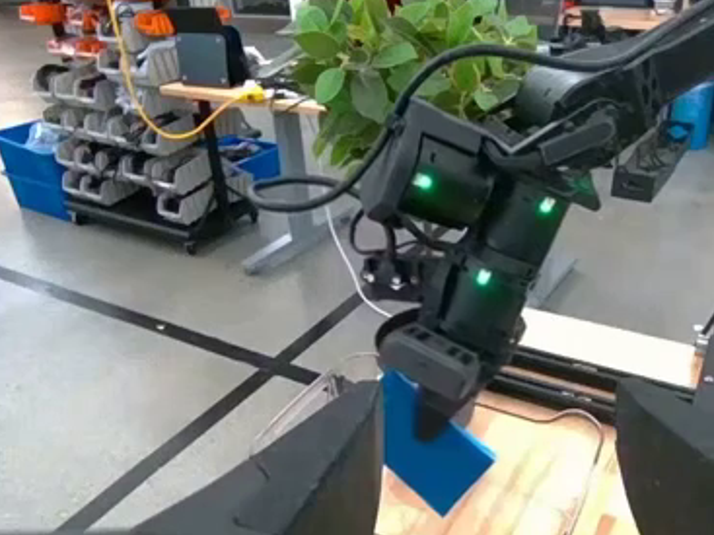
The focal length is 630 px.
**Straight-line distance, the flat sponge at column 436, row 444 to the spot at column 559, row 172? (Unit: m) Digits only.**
0.22

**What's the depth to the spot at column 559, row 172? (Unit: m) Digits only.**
0.38

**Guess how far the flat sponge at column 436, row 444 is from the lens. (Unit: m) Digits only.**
0.46

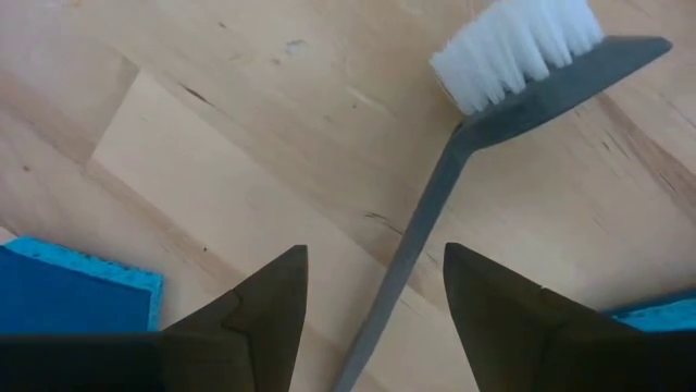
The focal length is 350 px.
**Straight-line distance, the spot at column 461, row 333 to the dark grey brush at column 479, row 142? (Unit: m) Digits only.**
0.05

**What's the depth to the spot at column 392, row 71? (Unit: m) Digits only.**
0.11

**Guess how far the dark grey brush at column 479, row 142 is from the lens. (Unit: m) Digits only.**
0.09

